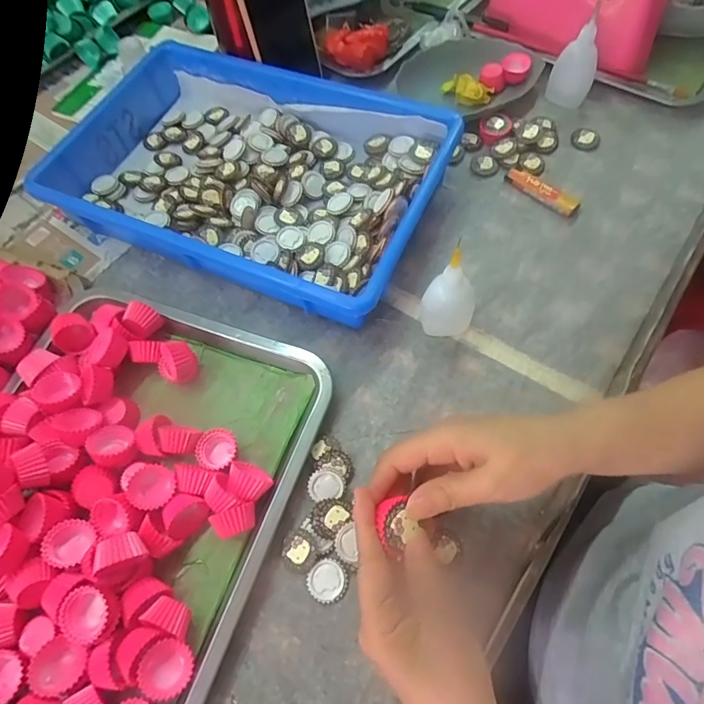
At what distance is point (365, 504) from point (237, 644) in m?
0.14

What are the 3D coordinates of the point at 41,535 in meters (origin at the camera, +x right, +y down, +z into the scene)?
(-0.218, 0.129, 0.331)

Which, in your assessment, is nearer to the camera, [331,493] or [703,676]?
[703,676]

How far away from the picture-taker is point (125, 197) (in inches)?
19.65

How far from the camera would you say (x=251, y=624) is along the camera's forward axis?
32.8 cm

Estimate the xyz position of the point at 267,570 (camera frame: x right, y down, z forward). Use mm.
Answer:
(-61, 158, 342)

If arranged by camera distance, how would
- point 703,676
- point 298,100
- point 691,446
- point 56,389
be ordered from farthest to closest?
point 298,100
point 56,389
point 691,446
point 703,676

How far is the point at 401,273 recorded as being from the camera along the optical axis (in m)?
0.45

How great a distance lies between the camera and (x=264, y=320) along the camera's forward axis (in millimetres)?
434

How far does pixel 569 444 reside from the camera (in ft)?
0.95

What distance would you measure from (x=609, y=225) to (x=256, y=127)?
14.87 inches

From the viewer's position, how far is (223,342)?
40.9cm

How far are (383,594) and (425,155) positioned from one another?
382 millimetres

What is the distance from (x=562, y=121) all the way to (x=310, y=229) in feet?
1.02

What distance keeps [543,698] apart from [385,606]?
22.1 cm

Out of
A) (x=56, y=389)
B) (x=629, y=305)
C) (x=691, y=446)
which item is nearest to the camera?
(x=691, y=446)

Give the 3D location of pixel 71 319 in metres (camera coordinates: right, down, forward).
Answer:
(-0.237, -0.027, 0.398)

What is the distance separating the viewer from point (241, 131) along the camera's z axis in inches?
20.71

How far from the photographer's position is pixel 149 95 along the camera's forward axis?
20.87 inches

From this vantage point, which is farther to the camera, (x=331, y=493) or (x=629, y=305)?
(x=629, y=305)

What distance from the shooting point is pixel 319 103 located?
0.50 m

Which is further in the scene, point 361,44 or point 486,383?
point 361,44

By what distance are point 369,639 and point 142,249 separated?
0.41m
